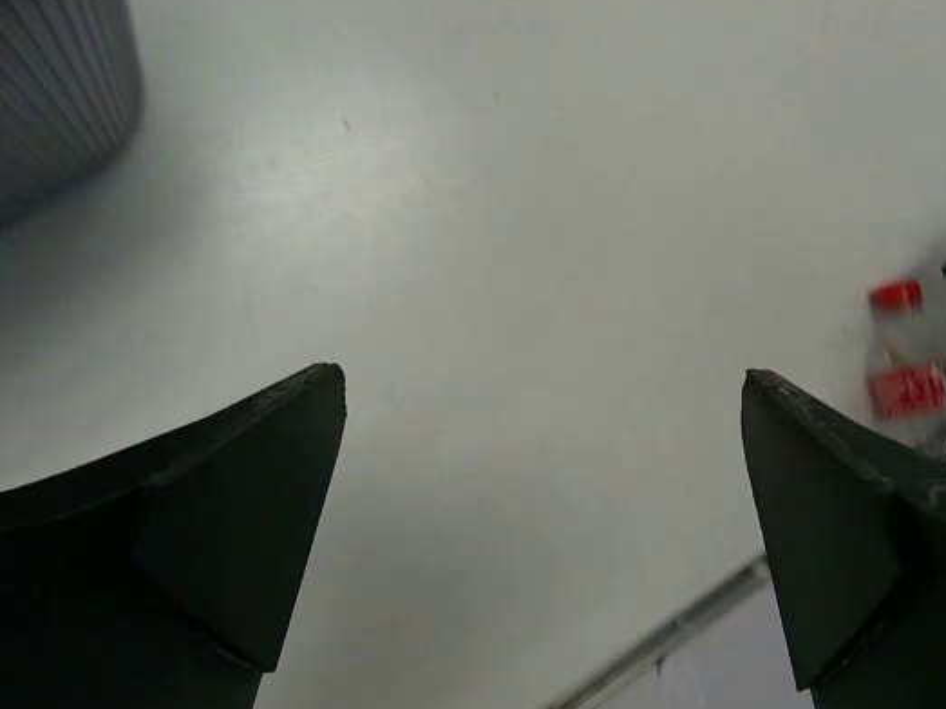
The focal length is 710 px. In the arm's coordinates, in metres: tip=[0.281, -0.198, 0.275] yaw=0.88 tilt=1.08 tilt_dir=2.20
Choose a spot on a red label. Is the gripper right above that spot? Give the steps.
Red label: at (914, 389)
Going straight down, the gripper lands at: (357, 393)
Gap right in the picture ≈ 0.364 m
Gap up in the picture ≈ 0.006 m
Picture right, in the arm's axes = (cos(yaw), sin(yaw)) = (cos(0.88), sin(0.88)) = (0.637, 0.771)
Picture up, in the arm's axes = (-sin(yaw), cos(yaw)) = (-0.771, 0.637)
Move = gap right × picture right + gap up × picture up = 0.364 × (0.637, 0.771) + 0.006 × (-0.771, 0.637) = (0.227, 0.284) m
New position = tip + move = (0.281, -0.198) + (0.227, 0.284) = (0.508, 0.086) m
Distance to move = √(0.227² + 0.284²) = 0.364 m
Lined up (within 0.02 m)? 0.364 ≥ 0.02, so no
